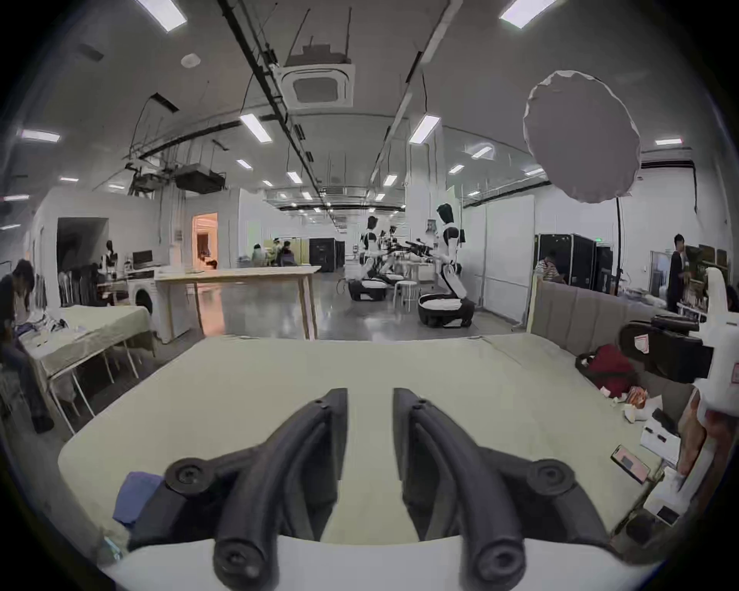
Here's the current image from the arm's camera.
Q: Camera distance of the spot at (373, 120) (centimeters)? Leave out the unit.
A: 523.5
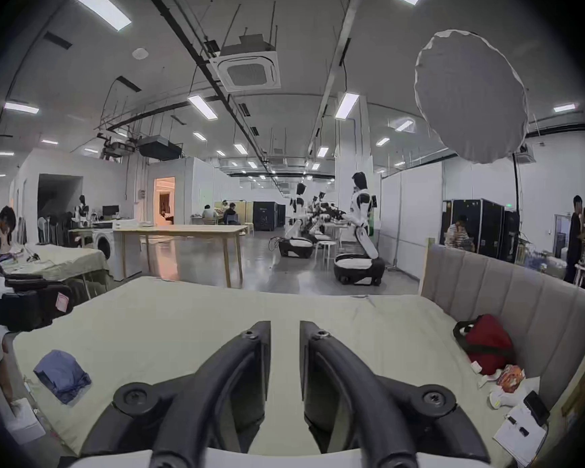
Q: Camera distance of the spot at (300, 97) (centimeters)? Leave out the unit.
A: 563.2
